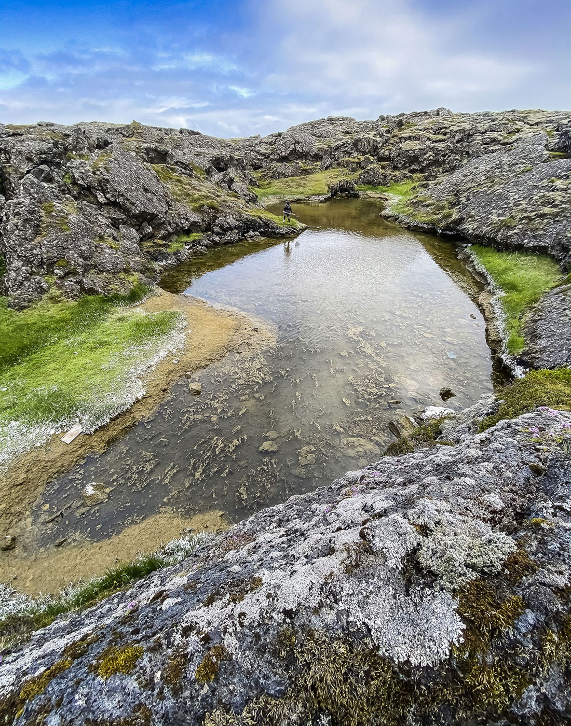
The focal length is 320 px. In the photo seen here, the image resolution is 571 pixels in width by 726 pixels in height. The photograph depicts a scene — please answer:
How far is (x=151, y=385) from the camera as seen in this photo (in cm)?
1816

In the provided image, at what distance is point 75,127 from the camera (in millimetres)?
41062

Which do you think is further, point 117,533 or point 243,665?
point 117,533

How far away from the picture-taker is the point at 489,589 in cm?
496

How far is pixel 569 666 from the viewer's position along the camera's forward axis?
4035 millimetres

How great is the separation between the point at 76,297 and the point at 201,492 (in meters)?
20.6

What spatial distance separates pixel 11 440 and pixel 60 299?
1408cm

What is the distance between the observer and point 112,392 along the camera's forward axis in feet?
56.1

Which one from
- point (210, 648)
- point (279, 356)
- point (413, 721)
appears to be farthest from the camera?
point (279, 356)

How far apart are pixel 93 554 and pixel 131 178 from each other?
40849mm

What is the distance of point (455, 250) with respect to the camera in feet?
139

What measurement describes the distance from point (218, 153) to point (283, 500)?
72.1m

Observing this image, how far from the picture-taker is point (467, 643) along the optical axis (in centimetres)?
452

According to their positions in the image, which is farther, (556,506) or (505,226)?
(505,226)

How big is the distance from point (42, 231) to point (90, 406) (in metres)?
19.6

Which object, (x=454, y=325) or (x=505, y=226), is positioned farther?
(x=505, y=226)

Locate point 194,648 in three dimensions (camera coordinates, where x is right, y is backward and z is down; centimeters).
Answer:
(-142, -503, 444)

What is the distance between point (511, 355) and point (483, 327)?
5.24 meters

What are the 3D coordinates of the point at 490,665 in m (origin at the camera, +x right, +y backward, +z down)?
(2.73, -4.32, 4.04)

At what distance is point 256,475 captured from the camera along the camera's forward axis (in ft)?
44.3

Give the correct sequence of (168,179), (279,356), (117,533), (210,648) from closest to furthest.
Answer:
(210,648), (117,533), (279,356), (168,179)

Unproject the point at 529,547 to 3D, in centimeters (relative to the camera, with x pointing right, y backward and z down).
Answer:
(401, -532, 303)

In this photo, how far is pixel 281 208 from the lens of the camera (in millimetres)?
72250
